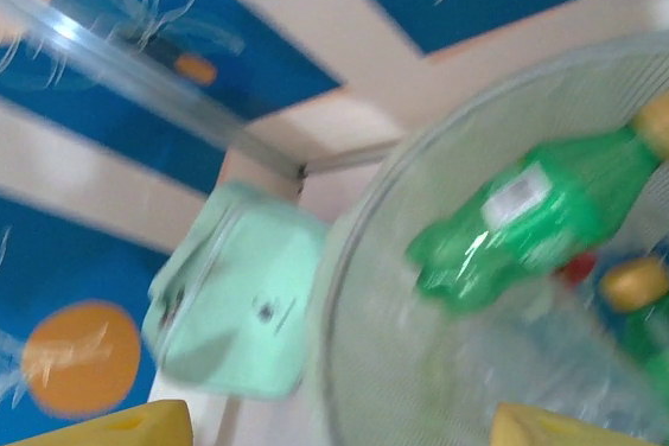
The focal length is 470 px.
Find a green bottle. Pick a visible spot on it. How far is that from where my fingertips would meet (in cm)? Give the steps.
Where the fingertips would meet: pixel (341, 424), depth ≈ 9.4 cm
Green bottle: pixel (565, 198), depth ≈ 22.0 cm
Ahead = object depth - fingertip depth = 22.0 - 9.4 = 12.6 cm
Right of the fingertips ≈ 10.8 cm
Down from the fingertips ≈ -6.2 cm
Total distance = √(ahead² + right² + down²) = √(12.6² + 10.8² + (-6.2)²) = 17.7 cm
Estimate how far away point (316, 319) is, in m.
0.287
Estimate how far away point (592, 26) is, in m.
0.443
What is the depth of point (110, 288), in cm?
69.5
